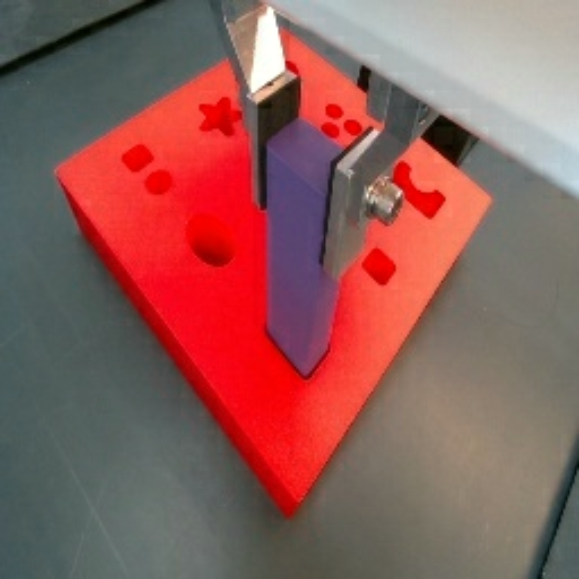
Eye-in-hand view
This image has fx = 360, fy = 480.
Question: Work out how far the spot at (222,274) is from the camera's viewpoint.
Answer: About 21.6 cm.

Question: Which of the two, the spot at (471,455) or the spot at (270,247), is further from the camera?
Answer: The farther one is the spot at (471,455).

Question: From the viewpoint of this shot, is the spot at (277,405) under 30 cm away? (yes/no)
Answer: yes

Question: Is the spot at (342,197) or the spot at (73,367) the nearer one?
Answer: Going with the spot at (342,197).

